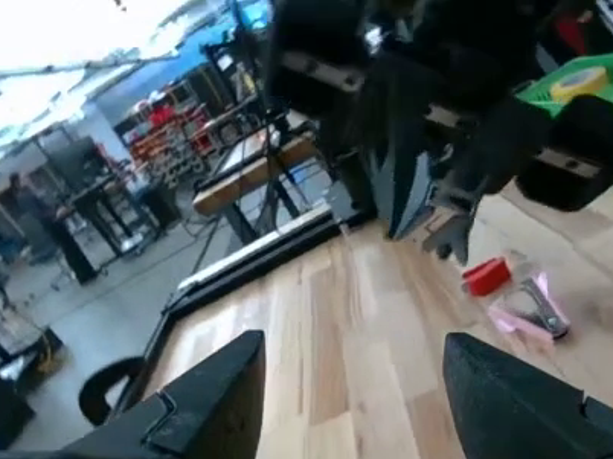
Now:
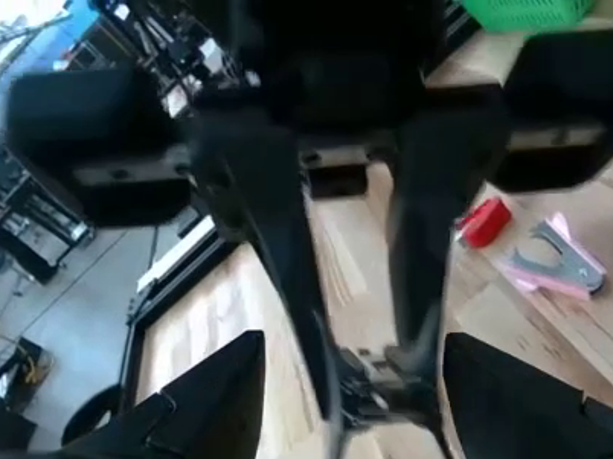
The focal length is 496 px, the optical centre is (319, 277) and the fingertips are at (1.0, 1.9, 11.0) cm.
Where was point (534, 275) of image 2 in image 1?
[513, 317]
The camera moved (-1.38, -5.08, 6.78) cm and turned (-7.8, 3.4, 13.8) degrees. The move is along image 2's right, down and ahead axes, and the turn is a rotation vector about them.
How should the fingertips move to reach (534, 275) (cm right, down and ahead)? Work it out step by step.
Match in image 1: (513, 317)
Lens distortion: small
With the camera's turn undone = (513, 317) rotated by (7.8, -3.4, -13.8) degrees = (477, 207)
Shift in y = 207 - 275 = -68 px
Pixels from centre = 207 - 277 = -70 px
Depth = (focal length * move down - pixels from centre * move ahead) / shift = (496 * (-5.08) - (-70) * 6.78) / (-68) = (-2519.68 - (-474.6)) / (-68) = -2045.08 / (-68) = 30.1 cm
Right of the camera = (x - centre x) * depth / focal length = (534 - 319) * 30.1 / 496 = 13.0 cm
Down from the camera = (y - centre y) * depth / focal length = (275 - 277) * 30.1 / 496 = -0.1 cm
Offset = (right, down, depth) - fingertips = (13.0, -0.1, 30.1) - (1.0, 1.9, 11.0) = (12.0, -2.0, 19.1) cm
If I closed now, would that point be between the fingertips? no
